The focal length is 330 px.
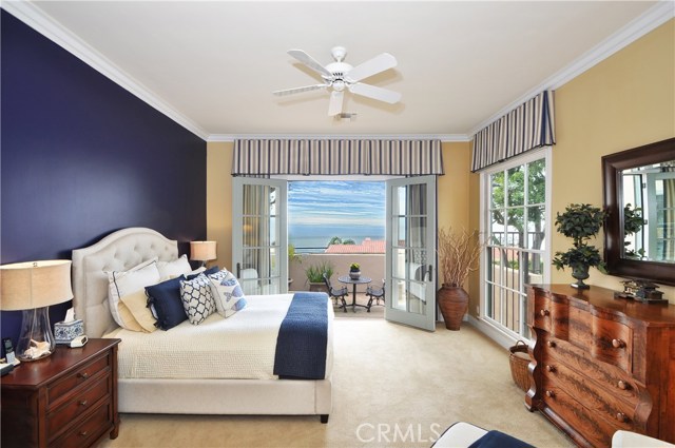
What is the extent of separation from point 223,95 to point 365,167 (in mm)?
2081

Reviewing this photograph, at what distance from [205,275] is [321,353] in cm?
136

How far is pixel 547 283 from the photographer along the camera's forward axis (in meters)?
3.05

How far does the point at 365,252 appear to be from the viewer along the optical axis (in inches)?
300

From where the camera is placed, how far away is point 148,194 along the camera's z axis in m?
3.24

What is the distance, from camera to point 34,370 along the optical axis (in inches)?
66.2

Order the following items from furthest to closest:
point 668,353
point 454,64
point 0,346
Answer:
point 454,64 → point 0,346 → point 668,353

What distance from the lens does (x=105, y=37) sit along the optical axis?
7.40 feet

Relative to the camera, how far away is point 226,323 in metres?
2.57

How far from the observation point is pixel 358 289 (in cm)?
677

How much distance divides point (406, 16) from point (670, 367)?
2.32 metres

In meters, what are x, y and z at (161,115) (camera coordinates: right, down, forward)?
(-1.87, -1.16, 3.48)

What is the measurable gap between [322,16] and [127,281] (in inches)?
91.5

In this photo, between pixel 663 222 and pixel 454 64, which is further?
pixel 454 64

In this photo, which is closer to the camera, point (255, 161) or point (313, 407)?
point (313, 407)

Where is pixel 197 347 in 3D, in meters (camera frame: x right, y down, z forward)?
(-0.98, 0.87, 2.30)

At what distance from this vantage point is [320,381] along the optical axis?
2307mm

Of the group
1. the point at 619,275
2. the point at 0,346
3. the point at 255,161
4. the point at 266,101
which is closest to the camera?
the point at 0,346

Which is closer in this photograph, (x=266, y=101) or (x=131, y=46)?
(x=131, y=46)

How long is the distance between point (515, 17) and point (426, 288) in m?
3.22

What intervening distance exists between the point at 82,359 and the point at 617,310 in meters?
2.94

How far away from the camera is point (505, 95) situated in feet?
10.6

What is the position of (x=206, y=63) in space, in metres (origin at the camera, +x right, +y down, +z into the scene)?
(-1.05, -1.28, 2.61)
